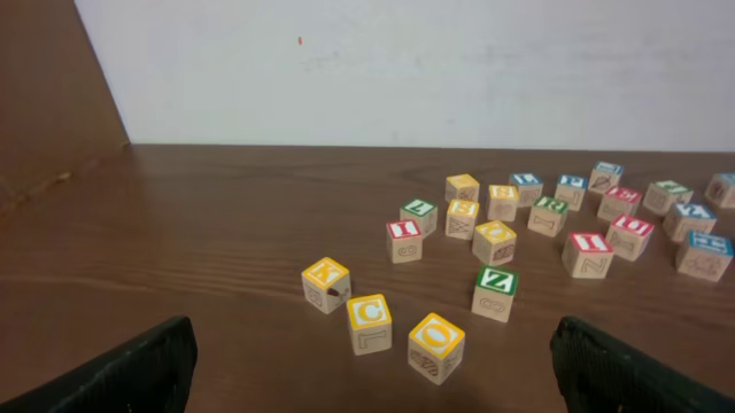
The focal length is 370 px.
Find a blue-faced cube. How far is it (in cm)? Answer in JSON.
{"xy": [705, 251], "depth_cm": 32.3}
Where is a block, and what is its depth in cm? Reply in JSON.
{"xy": [438, 336], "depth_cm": 25.7}
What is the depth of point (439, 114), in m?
0.58
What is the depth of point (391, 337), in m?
0.28
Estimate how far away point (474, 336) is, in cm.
29.1
